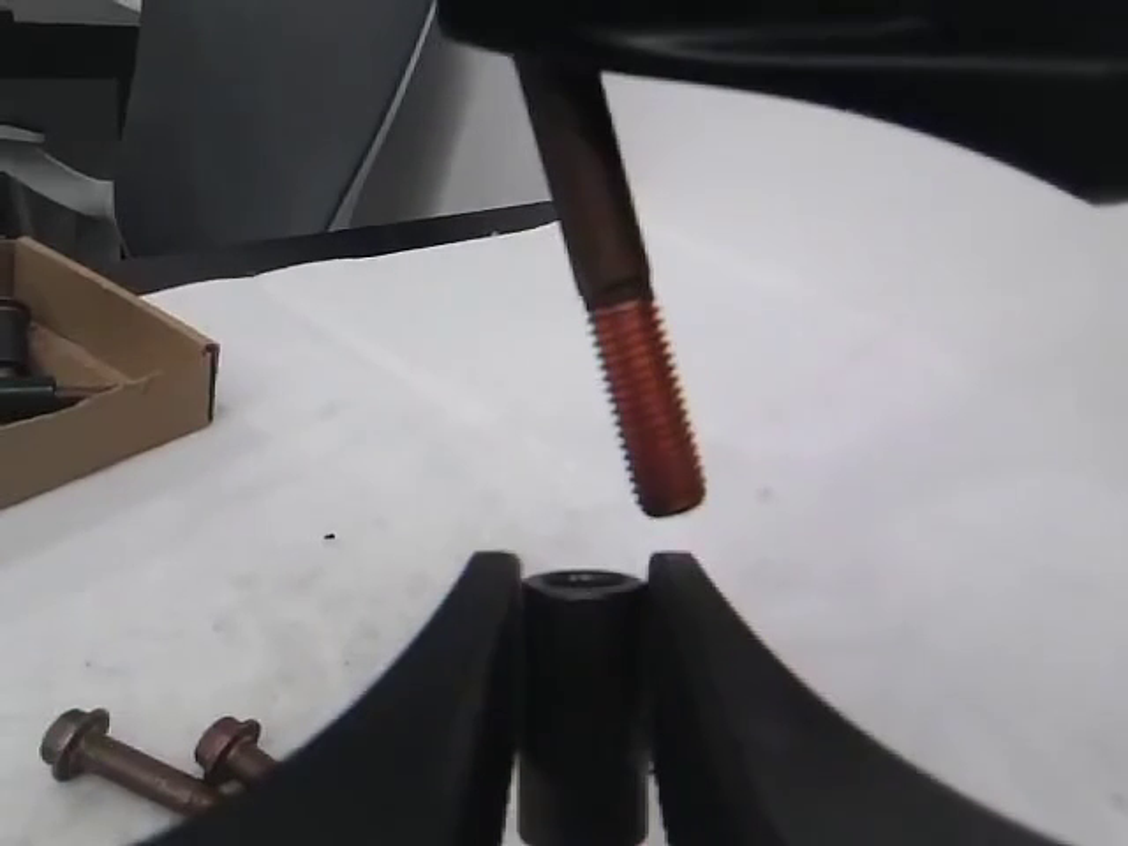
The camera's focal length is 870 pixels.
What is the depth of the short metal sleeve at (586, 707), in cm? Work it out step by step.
Actual size ≈ 1.4 cm
Opposite edges: (524, 707), (642, 707)
Size in pixels = 642 - 524 = 118 px
Distance from the camera = focal length * actual size / size in pixels = 870 * 1.4 / 118 = 10.3 cm
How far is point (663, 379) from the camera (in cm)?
10.1
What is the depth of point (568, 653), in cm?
10.4
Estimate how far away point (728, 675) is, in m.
0.08
